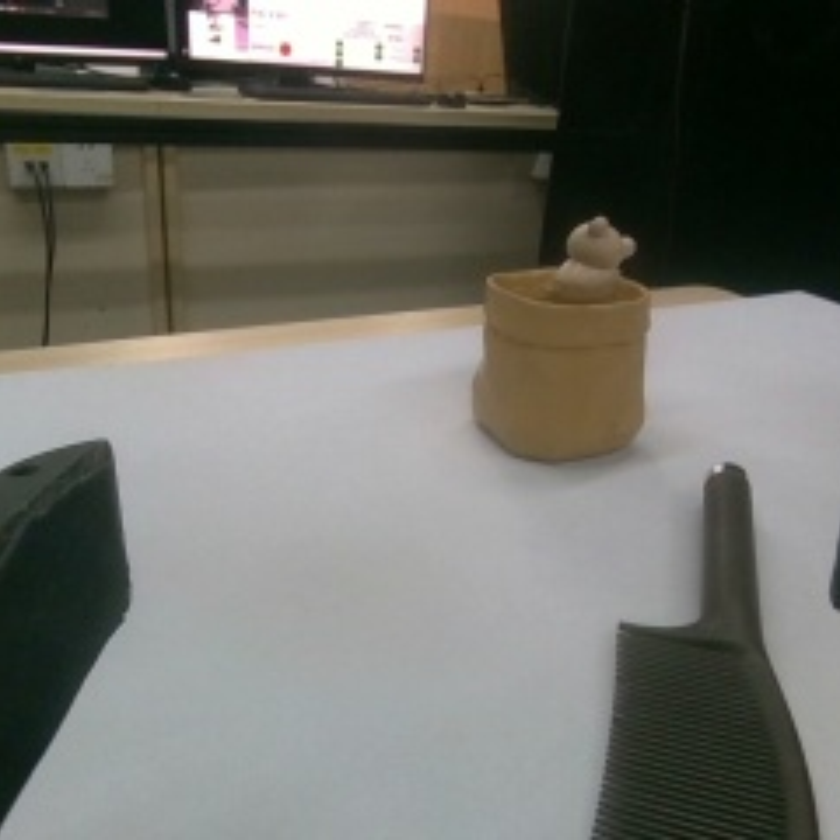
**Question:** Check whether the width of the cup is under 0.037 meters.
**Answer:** No

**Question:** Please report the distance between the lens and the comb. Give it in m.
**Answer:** Roughly 0.218 meters

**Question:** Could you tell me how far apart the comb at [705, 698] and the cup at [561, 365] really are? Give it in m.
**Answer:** Roughly 0.158 meters

